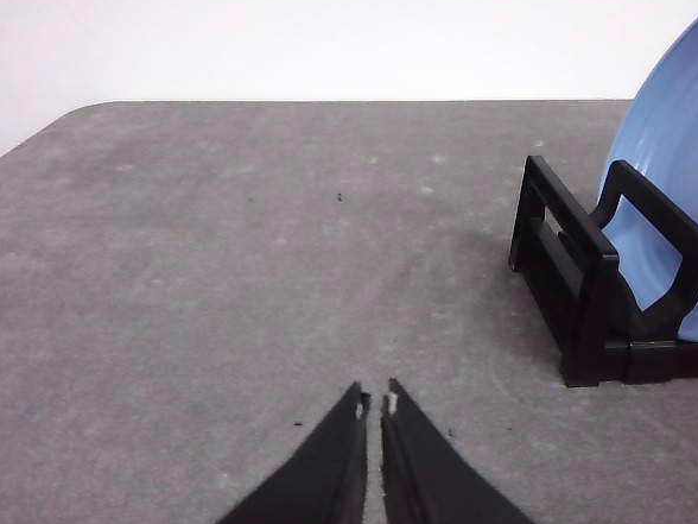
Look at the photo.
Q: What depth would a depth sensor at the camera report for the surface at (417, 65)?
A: 673 millimeters or so.
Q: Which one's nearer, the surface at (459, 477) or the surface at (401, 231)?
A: The surface at (459, 477) is the nearer one.
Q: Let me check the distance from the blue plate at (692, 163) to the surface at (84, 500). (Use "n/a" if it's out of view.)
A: Approximately 368 millimeters.
